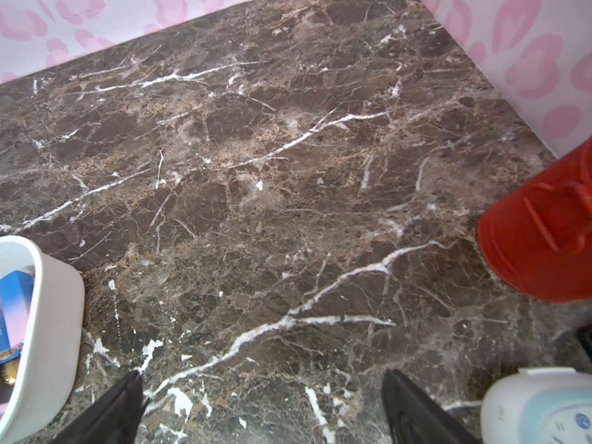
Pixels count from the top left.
In the gripper's own coordinates, how far up or down is the clock from its approach axis? Give it in cm. Use signs: + is up. -7.6
